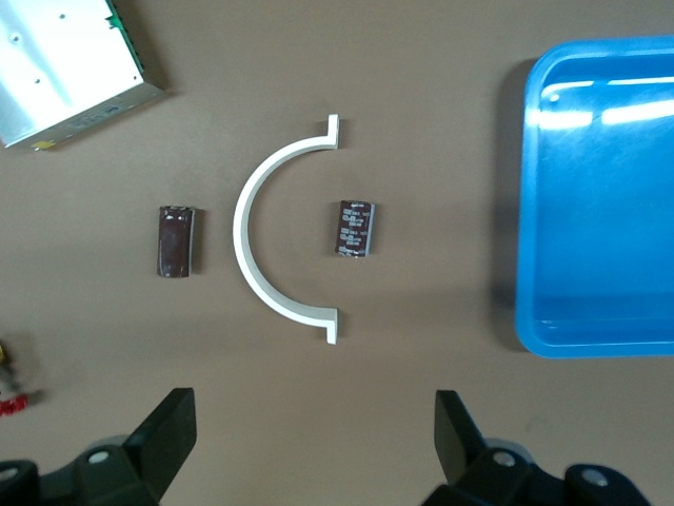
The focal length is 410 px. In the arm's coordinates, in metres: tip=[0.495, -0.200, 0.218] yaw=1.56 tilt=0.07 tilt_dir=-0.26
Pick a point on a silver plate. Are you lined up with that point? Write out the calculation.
Silver plate: pixel (62, 59)
Spot straight below the gripper: (333, 286)
Gap right in the image ≈ -0.207 m
Gap up in the image ≈ 0.195 m
Image right, in the arm's axes = (cos(yaw), sin(yaw)) = (cos(1.56), sin(1.56)) = (0.011, 1.000)
Image up, in the arm's axes = (-sin(yaw), cos(yaw)) = (-1.000, 0.011)
Move = gap right × image right + gap up × image up = -0.207 × (0.011, 1.000) + 0.195 × (-1.000, 0.011) = (-0.197, -0.205) m
Goal = tip + move = (0.495, -0.200) + (-0.197, -0.205) = (0.298, -0.405) m
Distance to move = √((-0.197)² + (-0.205)²) = 0.284 m
Lined up (within 0.02 m)? 0.284 ≥ 0.02, so no
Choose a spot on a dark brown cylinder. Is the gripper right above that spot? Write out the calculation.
Dark brown cylinder: pixel (175, 240)
Spot straight below the gripper: (333, 286)
Gap right in the image ≈ -0.137 m
Gap up in the image ≈ 0.049 m
Image right, in the arm's axes = (cos(yaw), sin(yaw)) = (cos(1.56), sin(1.56)) = (0.011, 1.000)
Image up, in the arm's axes = (-sin(yaw), cos(yaw)) = (-1.000, 0.011)
Move = gap right × image right + gap up × image up = -0.137 × (0.011, 1.000) + 0.049 × (-1.000, 0.011) = (-0.051, -0.136) m
Goal = tip + move = (0.495, -0.200) + (-0.051, -0.136) = (0.444, -0.336) m
Distance to move = √((-0.051)² + (-0.136)²) = 0.145 m
Lined up (within 0.02 m)? 0.145 ≥ 0.02, so no
